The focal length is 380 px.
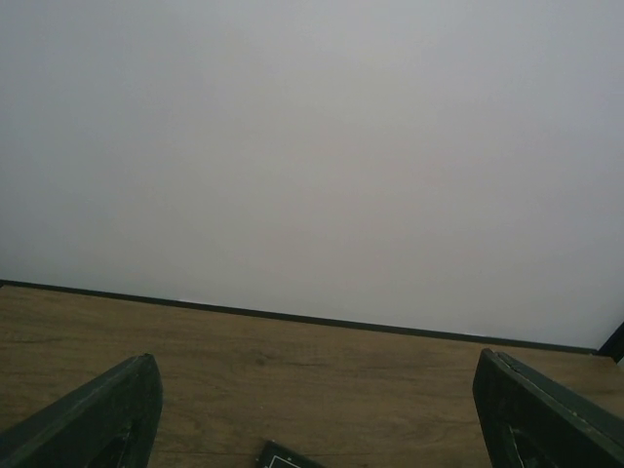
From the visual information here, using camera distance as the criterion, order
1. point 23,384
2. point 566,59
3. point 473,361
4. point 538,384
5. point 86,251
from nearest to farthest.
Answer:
point 538,384
point 23,384
point 566,59
point 86,251
point 473,361

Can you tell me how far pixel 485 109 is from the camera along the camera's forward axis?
0.53 m

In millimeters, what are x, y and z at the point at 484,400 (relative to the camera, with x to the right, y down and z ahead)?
(40, 39, 90)

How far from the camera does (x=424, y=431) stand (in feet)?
1.69

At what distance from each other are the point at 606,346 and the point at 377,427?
64.1 cm

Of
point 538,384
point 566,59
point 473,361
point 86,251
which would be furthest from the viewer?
point 473,361

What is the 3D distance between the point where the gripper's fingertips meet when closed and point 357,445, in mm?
443

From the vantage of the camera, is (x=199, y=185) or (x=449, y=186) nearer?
(x=199, y=185)

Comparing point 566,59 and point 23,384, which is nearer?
point 23,384

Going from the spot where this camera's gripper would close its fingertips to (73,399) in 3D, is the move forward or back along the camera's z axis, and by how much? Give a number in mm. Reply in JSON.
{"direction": "back", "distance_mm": 27}

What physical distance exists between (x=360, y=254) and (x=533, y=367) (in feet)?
1.29

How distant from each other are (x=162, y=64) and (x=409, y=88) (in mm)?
314

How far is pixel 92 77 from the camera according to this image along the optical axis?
45.4 cm

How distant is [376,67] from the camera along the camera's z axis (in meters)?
0.49

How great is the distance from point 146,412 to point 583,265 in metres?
0.82

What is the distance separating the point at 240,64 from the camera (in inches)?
18.39

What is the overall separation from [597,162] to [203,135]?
1.975 ft

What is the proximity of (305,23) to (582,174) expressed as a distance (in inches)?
19.27

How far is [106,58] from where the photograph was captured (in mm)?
446

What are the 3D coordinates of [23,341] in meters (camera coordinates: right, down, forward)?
(-0.369, 0.132, 0.477)

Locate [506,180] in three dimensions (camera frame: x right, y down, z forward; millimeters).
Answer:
(299, -88, 595)

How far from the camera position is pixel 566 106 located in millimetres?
546

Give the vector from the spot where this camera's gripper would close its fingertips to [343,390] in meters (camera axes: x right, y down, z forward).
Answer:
(0.039, 0.183, 0.447)

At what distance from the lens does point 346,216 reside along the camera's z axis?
592 millimetres

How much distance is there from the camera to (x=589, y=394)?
2.168 ft

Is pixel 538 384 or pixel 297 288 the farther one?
pixel 297 288

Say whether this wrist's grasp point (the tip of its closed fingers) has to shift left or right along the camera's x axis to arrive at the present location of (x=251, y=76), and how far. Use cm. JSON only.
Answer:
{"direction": "left", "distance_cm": 8.2}
